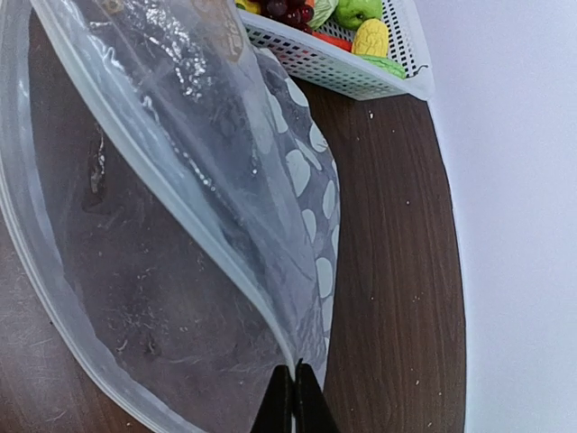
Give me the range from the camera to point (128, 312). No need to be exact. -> 23 centimetres, roughly.
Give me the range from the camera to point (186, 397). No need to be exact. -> 23 centimetres, roughly.
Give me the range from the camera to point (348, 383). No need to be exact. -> 33 centimetres, roughly.
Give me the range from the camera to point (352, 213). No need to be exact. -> 37 centimetres, roughly.
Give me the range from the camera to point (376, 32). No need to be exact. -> 35 centimetres, roughly.
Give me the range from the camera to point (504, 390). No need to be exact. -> 43 centimetres, roughly.
